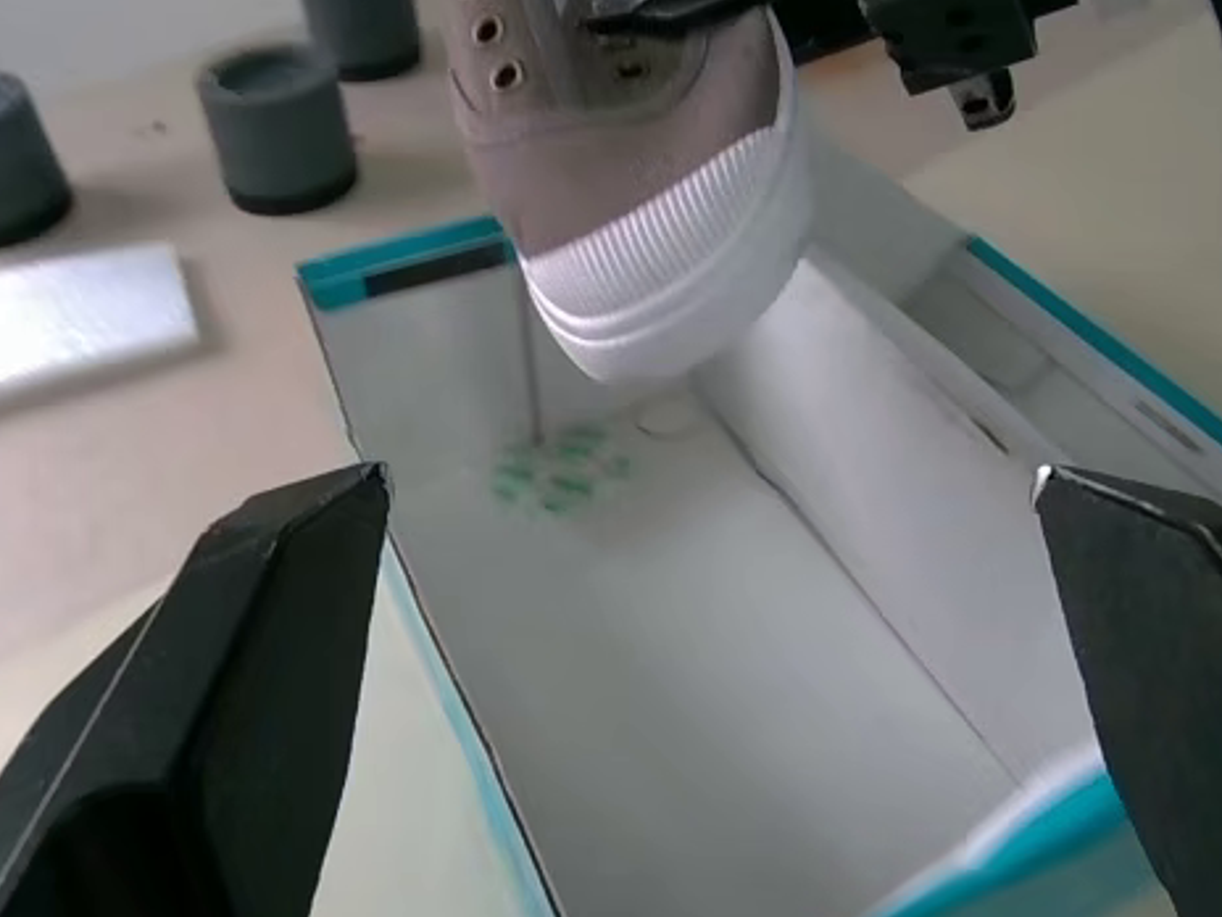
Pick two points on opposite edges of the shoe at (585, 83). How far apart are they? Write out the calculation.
Physical size ~ 7.2 cm
Edge pixels: (457, 115), (782, 36)
Size in pixels = sqrt((782 - 457)**2 + (115 - 36)**2) = 334 px
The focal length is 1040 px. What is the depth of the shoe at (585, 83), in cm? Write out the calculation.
Depth = focal length * physical size / size in pixels = 1040 * 7.2 / 334 = 22.4 cm
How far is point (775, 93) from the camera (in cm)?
21.1
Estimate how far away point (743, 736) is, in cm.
26.9
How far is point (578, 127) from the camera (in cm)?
22.0
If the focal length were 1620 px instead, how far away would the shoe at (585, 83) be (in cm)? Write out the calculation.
Depth = focal length * physical size / size in pixels = 1620 * 7.2 / 334 = 34.9 cm
